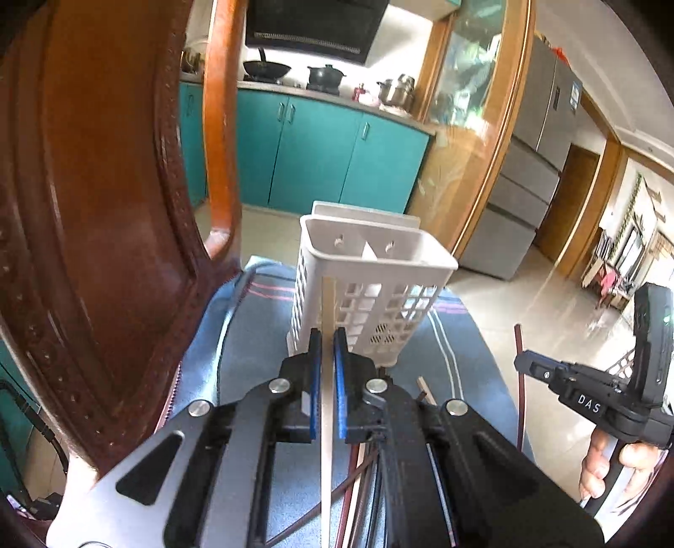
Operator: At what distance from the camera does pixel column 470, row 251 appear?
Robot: 1.56 m
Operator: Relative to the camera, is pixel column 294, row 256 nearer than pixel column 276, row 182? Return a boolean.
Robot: True
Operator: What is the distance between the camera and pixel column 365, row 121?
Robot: 1.26 m
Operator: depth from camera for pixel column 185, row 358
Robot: 0.24 m
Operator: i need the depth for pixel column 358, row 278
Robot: 0.21 m
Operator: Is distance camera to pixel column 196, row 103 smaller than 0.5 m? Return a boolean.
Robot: False
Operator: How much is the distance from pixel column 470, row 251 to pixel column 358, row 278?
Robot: 1.66 m
